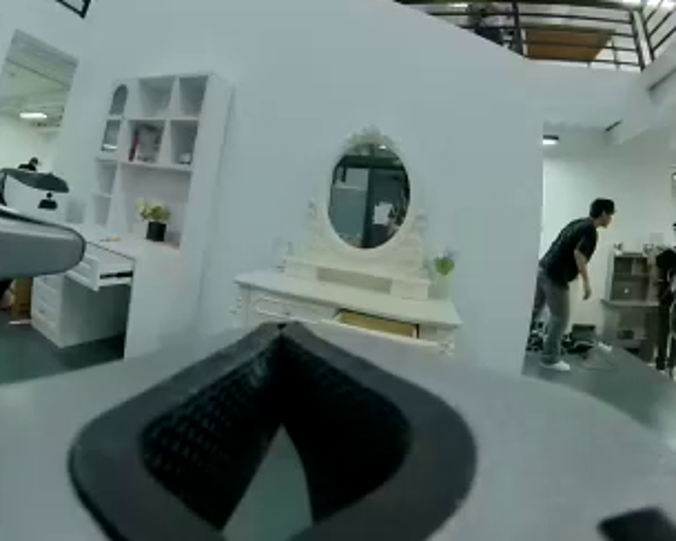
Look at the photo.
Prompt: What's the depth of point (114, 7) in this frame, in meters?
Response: 2.214

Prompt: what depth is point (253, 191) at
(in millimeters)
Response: 1969

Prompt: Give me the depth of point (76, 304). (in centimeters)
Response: 178.3

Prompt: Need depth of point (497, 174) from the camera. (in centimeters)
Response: 163.7

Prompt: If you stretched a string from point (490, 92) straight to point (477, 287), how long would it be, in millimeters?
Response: 1031

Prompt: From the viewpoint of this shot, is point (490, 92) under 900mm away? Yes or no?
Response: No.

